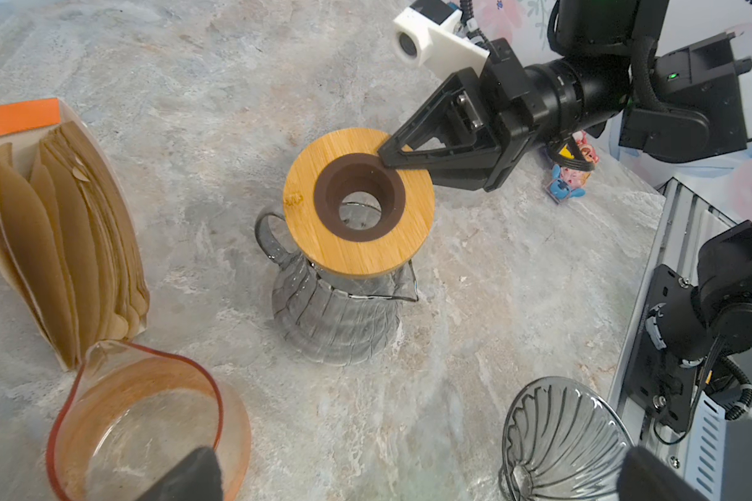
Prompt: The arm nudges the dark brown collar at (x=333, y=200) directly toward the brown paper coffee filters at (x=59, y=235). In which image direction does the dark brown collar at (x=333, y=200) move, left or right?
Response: left

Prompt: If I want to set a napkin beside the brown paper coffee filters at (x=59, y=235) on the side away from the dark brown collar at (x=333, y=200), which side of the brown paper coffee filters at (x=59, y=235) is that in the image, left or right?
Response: left

